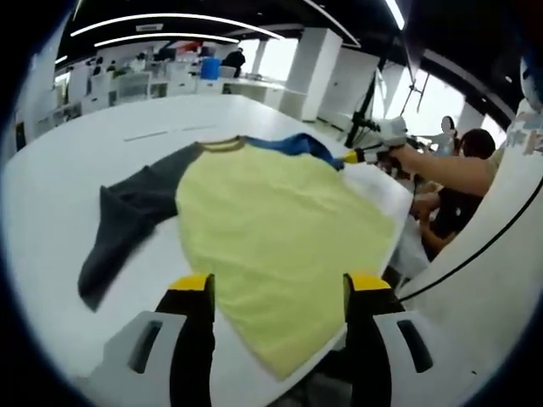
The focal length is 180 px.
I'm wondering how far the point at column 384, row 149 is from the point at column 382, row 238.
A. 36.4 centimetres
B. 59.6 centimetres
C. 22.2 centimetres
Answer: C
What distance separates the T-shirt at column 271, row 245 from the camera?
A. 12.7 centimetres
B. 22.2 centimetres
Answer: B
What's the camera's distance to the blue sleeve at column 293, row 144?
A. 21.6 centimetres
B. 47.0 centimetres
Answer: B
